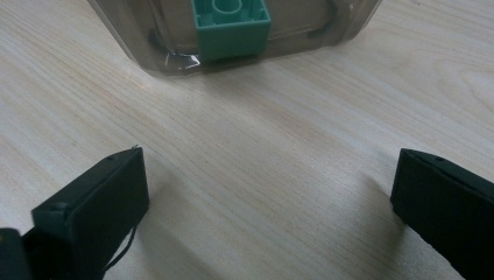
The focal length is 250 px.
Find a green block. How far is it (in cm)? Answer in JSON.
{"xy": [232, 21], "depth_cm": 10.9}
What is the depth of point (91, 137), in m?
0.110
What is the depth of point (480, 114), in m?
0.114
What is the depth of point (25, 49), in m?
0.134
